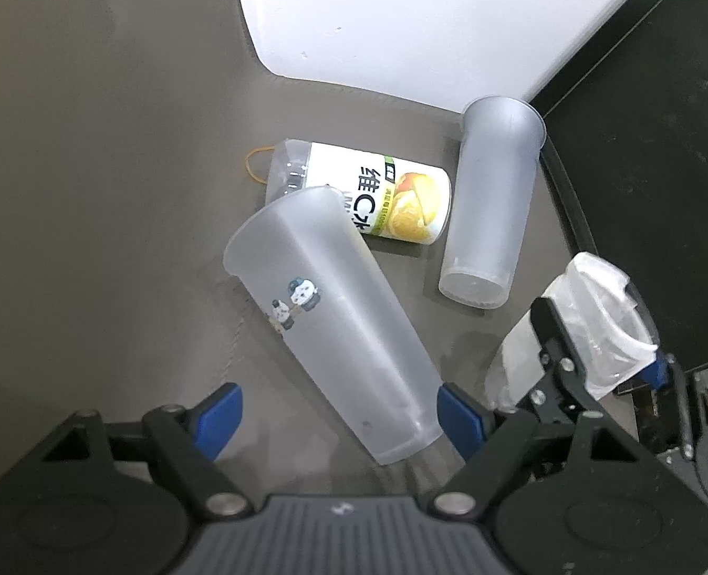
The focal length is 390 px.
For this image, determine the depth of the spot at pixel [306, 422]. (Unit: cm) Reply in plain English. Measured from the camera, the spot at pixel [306, 422] is 22.7 cm away.
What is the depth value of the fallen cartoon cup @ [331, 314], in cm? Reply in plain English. In this image, the depth of the fallen cartoon cup @ [331, 314] is roughly 20.4 cm.
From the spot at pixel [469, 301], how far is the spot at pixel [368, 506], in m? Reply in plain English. Between the spot at pixel [469, 301] and the spot at pixel [368, 506], the distance is 0.249 m.
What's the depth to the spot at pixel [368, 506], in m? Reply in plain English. Along the camera's viewing axis, the spot at pixel [368, 506] is 0.060 m out.
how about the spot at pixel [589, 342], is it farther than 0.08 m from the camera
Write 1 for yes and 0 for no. 1
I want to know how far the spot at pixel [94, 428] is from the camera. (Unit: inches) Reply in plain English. The distance from the camera to the spot at pixel [94, 428] is 3.0 in.
